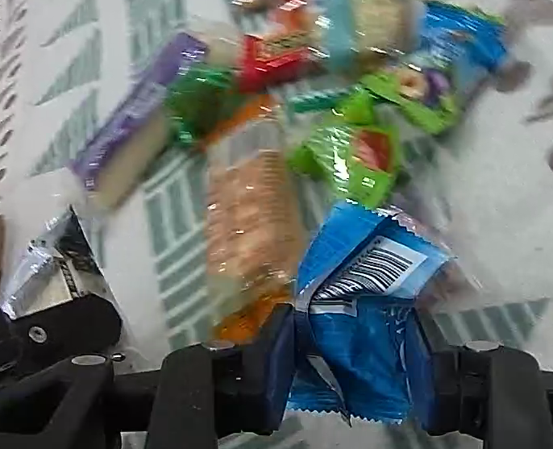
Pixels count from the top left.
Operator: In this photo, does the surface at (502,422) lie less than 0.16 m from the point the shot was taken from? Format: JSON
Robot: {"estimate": true}
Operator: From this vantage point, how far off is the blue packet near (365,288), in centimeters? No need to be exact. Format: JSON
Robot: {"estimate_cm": 13}
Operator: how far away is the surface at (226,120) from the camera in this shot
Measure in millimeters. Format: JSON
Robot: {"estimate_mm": 291}
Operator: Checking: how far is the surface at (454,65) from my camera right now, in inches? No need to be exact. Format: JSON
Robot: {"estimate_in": 9}
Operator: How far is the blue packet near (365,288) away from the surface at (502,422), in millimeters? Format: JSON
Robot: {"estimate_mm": 61}
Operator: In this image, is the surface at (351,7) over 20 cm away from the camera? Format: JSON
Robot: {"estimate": true}
